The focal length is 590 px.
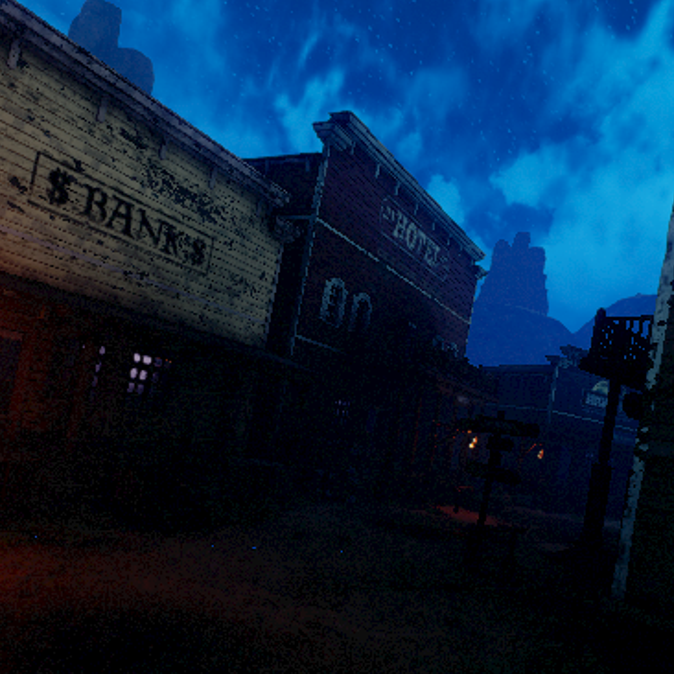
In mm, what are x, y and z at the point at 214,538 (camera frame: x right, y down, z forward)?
(-2317, 3850, 10916)

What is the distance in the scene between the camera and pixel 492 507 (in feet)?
79.5

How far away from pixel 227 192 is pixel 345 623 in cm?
1211

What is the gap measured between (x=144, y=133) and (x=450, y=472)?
19.4 metres

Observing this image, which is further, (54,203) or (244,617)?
(54,203)

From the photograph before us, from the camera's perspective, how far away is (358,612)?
318 inches

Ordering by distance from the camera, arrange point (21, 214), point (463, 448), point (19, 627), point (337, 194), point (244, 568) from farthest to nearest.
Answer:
point (463, 448) > point (337, 194) > point (21, 214) > point (244, 568) > point (19, 627)

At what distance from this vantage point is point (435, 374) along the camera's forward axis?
21.6 metres

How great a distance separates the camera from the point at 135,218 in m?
14.0

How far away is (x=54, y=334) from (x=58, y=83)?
4.97 m

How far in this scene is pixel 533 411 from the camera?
34.3 meters

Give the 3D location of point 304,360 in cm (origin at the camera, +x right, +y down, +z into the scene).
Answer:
(-110, 86, 2022)

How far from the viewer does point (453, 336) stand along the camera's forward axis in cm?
3150

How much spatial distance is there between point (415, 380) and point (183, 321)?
11.6 metres

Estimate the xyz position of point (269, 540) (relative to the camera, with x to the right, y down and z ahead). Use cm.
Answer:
(-134, 411, 1152)

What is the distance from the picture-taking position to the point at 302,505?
53.2 ft

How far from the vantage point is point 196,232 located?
15573mm

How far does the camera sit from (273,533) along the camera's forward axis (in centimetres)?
1223

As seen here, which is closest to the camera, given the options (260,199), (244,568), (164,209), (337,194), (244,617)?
(244,617)

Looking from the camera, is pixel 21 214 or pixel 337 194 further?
pixel 337 194

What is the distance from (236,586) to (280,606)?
88cm

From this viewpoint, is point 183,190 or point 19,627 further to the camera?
point 183,190

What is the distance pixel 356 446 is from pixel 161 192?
9.44 m
